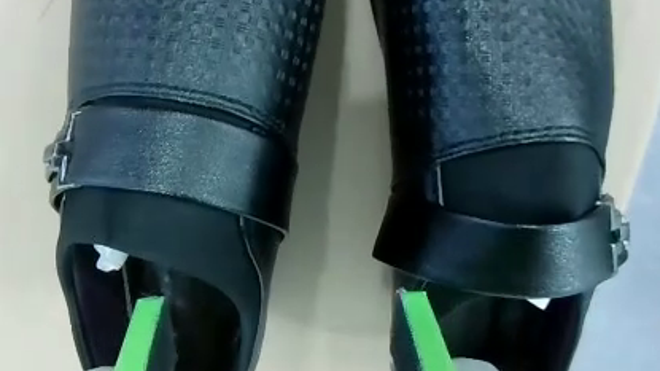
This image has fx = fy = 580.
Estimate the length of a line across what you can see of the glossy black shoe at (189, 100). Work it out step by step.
Real span ~ 6.9 cm
Edges: (69, 83), (299, 117)
Apparent span = sqrt((299 - 69)**2 + (117 - 83)**2) = 232 px
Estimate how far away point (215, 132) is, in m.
0.147
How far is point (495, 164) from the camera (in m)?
0.148
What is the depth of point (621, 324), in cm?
140.0
